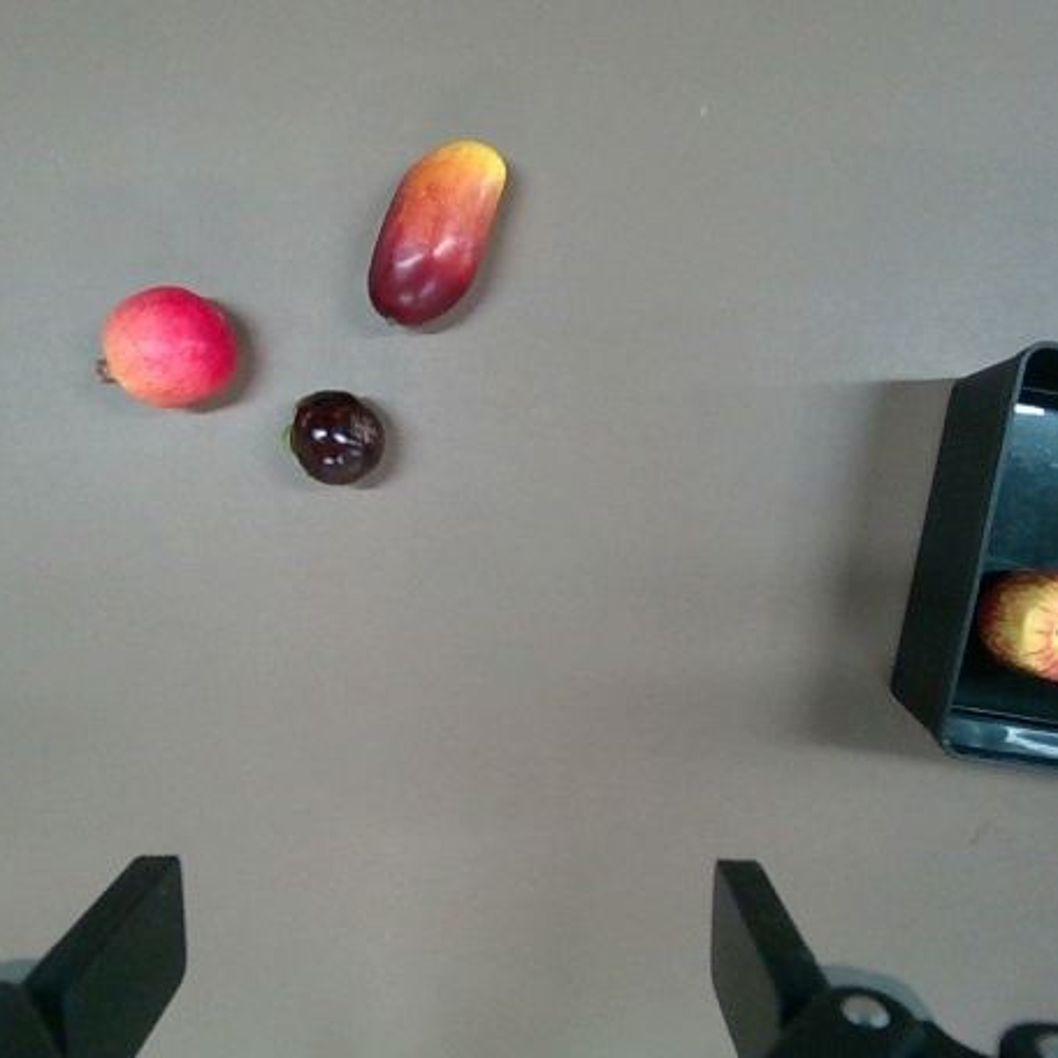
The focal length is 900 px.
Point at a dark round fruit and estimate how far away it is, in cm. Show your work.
Location: (335, 435)
Edge pixels: (300, 402), (371, 473)
Span in the image = √((371 − 300)² + (473 − 402)²) = 100 px
True span ≈ 6.2 cm
Depth = focal length × true span ÷ span in the image = 900 × 6.2 ÷ 100 = 55.8 cm
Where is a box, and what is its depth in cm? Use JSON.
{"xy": [1045, 476], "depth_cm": 59.6}
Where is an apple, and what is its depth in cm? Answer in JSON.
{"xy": [1049, 625], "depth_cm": 54.3}
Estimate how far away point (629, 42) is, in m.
0.578
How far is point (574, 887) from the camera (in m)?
0.646
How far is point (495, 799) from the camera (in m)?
0.641
